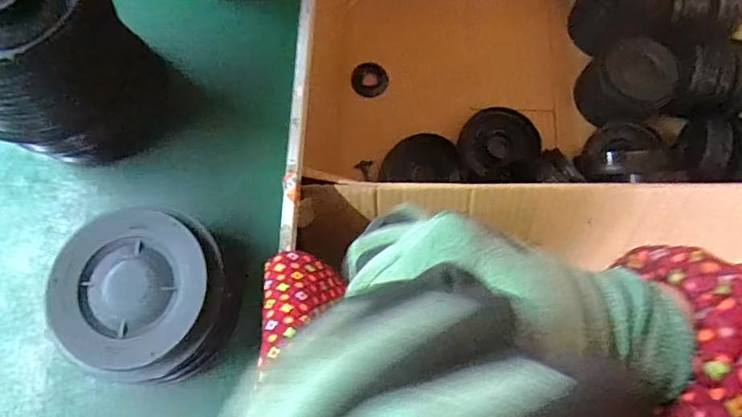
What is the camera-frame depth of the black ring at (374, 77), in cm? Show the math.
Edges: (350, 80), (389, 80)
True size across the view ≈ 6.4 cm
Apparent size = 389 − 350 = 39 px
Focal length ≈ 520 px
Distance from the camera = focal length × true size / apparent size = 520 × 6.4 / 39 = 85.3 cm
